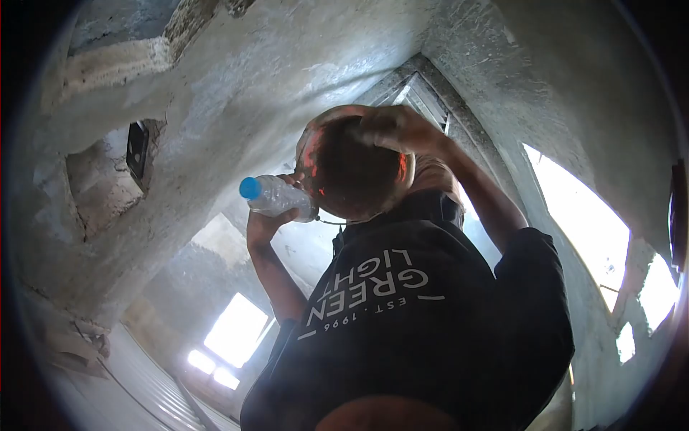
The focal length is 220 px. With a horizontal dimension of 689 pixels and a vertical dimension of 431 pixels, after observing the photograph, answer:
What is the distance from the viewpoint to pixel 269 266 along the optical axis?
0.40 m

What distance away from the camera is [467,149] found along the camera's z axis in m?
2.19

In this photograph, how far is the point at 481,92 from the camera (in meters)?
1.20

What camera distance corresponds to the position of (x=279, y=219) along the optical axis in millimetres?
360

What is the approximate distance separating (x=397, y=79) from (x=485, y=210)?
214.8cm

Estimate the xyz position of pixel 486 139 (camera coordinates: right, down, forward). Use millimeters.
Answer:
(1529, -838, 2003)

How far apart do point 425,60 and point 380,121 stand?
2128 mm

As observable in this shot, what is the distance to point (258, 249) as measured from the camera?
1.268ft

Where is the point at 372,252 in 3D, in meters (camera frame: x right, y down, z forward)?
(0.034, 0.053, 0.314)

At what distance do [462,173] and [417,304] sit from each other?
20.5cm

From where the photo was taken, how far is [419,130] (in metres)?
0.29

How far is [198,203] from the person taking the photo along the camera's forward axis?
0.91m

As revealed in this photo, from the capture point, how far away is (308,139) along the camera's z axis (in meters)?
0.50

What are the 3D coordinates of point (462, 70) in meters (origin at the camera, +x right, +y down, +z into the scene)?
(0.812, -1.025, 1.160)

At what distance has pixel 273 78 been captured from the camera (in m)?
0.50

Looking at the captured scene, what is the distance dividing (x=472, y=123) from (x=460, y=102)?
254mm
